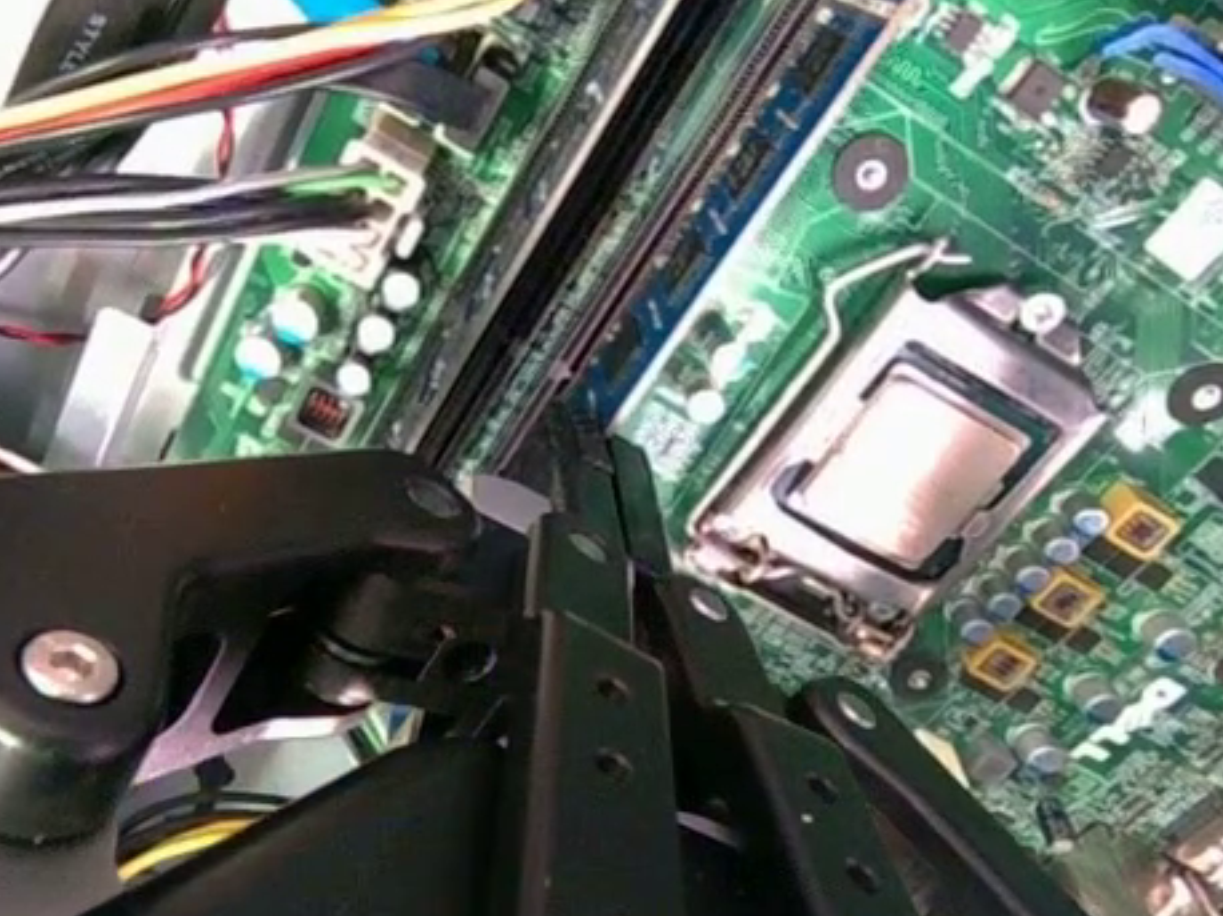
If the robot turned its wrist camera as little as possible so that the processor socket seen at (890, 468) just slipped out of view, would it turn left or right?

left

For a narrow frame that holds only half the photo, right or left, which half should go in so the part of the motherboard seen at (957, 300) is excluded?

left

